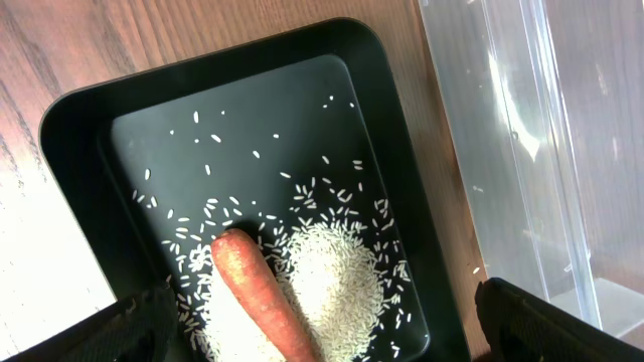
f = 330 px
**how much do i slide the jaws over and up or down so they're lined up on the black tray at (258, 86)**
4.3 cm left and 3.4 cm up should do it.

